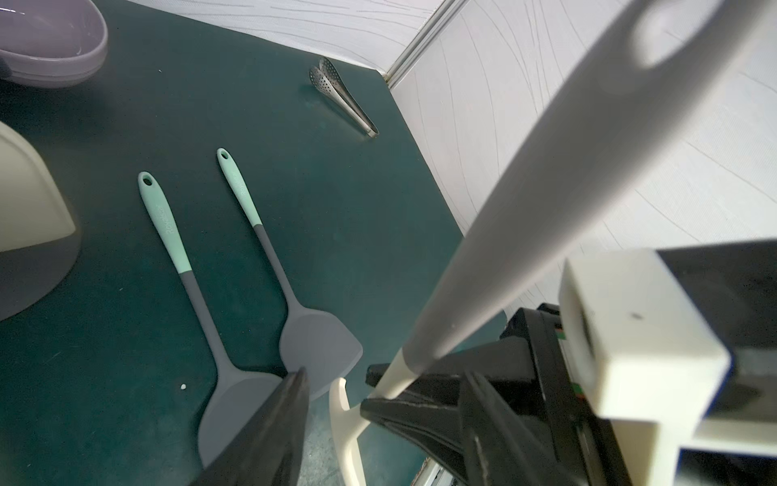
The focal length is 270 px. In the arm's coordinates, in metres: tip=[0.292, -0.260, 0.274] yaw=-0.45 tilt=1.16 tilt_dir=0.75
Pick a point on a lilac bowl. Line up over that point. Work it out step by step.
Lilac bowl: pixel (74, 29)
Spot straight below the gripper: (216, 407)
Offset right in the image ≈ -0.227 m
Offset up in the image ≈ 0.304 m
Image right, in the arm's axes = (cos(yaw), sin(yaw)) = (cos(-0.45), sin(-0.45)) = (0.900, -0.435)
Image up, in the arm's axes = (-sin(yaw), cos(yaw)) = (0.435, 0.900)
Move = offset right · image right + offset up · image up = -0.227 · (0.900, -0.435) + 0.304 · (0.435, 0.900) = (-0.072, 0.372) m
New position = tip + move = (0.292, -0.260) + (-0.072, 0.372) = (0.220, 0.112) m
Distance to move = √((-0.072)² + 0.372²) = 0.379 m
Already lined up (within 0.02 m)? 0.379 ≥ 0.02, so no
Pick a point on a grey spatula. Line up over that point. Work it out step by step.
Grey spatula: pixel (319, 345)
Spot straight below the gripper: (216, 407)
Offset right in the image ≈ 0.093 m
Offset up in the image ≈ 0.062 m
Image right, in the arm's axes = (cos(yaw), sin(yaw)) = (cos(-0.45), sin(-0.45)) = (0.900, -0.435)
Image up, in the arm's axes = (-sin(yaw), cos(yaw)) = (0.435, 0.900)
Move = offset right · image right + offset up · image up = 0.093 · (0.900, -0.435) + 0.062 · (0.435, 0.900) = (0.111, 0.015) m
New position = tip + move = (0.292, -0.260) + (0.111, 0.015) = (0.403, -0.245) m
Distance to move = √(0.111² + 0.015²) = 0.112 m
Already lined up (within 0.02 m)? 0.112 ≥ 0.02, so no
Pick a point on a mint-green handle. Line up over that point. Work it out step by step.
Mint-green handle: pixel (152, 195)
Spot straight below the gripper: (216, 407)
Offset right in the image ≈ -0.116 m
Offset up in the image ≈ 0.183 m
Image right, in the arm's axes = (cos(yaw), sin(yaw)) = (cos(-0.45), sin(-0.45)) = (0.900, -0.435)
Image up, in the arm's axes = (-sin(yaw), cos(yaw)) = (0.435, 0.900)
Move = offset right · image right + offset up · image up = -0.116 · (0.900, -0.435) + 0.183 · (0.435, 0.900) = (-0.025, 0.215) m
New position = tip + move = (0.292, -0.260) + (-0.025, 0.215) = (0.267, -0.045) m
Distance to move = √((-0.025)² + 0.215²) = 0.216 m
Already lined up (within 0.02 m)? 0.216 ≥ 0.02, so no
